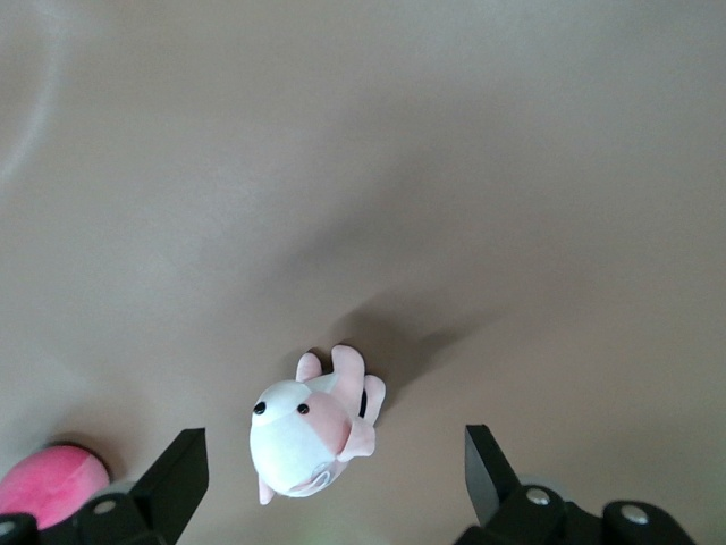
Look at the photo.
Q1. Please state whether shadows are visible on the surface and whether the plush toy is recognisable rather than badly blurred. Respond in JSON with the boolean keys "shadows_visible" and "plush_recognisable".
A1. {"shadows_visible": true, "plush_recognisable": true}

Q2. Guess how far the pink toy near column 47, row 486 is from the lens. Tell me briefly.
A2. Estimated at 62.0cm.

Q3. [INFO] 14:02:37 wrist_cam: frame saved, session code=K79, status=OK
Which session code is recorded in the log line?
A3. K79

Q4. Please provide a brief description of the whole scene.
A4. A small pink-and-white plush animal lies on a plain, smooth surface, casting soft shadows. The two jaws of a gripper enter from the lower edge of the view, one on each side of the plush. A rounded pink object is partly visible at the lower left.

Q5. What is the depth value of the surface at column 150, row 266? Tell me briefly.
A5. 53.2cm from the camera.

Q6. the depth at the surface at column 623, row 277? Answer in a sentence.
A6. It's about 43.7cm away.

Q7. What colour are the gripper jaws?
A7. The gripper jaws are black.

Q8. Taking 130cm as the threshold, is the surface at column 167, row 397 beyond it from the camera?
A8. No.

